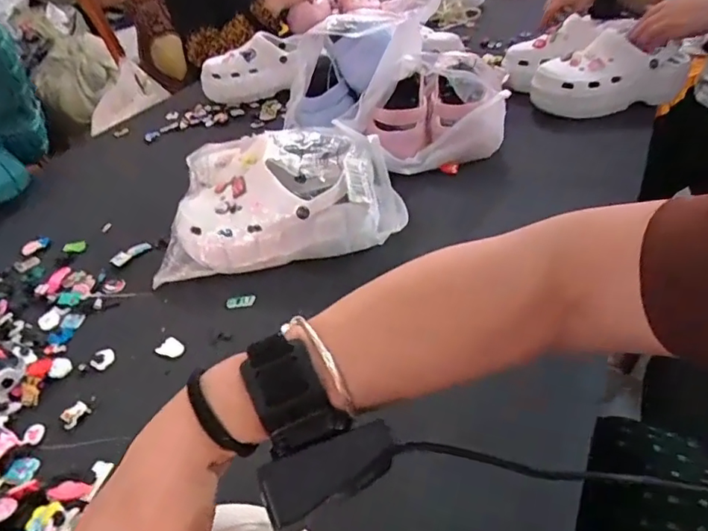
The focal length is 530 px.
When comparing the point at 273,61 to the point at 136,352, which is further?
the point at 273,61

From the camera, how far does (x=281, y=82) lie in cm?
108.7

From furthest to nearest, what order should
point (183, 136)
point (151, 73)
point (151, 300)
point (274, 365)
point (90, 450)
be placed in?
point (151, 73) → point (183, 136) → point (151, 300) → point (90, 450) → point (274, 365)

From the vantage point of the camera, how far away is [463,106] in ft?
2.51

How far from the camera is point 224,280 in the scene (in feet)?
2.13

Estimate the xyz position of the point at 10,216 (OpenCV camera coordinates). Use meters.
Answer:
(-0.594, -0.085, 0.940)

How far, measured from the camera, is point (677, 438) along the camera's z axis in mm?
606

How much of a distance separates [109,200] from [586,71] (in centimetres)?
86.5

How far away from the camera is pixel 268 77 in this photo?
1073mm

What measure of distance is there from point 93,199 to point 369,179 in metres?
0.60

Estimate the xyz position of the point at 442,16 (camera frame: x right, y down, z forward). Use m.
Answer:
(0.231, -0.652, 1.390)

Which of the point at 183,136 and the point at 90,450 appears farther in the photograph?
the point at 183,136

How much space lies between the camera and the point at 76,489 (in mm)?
442

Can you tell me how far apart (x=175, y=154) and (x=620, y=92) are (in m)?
0.79

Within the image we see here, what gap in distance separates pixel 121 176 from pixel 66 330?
18.39 inches

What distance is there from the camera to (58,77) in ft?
8.03

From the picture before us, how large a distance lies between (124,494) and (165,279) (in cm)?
41.6

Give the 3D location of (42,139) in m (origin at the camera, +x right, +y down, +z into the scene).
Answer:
(-0.520, -0.211, 0.907)

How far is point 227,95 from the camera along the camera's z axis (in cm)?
109.2

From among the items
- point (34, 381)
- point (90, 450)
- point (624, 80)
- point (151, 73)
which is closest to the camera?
point (90, 450)

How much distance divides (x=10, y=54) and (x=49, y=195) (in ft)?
0.88

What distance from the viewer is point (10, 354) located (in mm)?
563

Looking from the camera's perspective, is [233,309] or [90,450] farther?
[233,309]
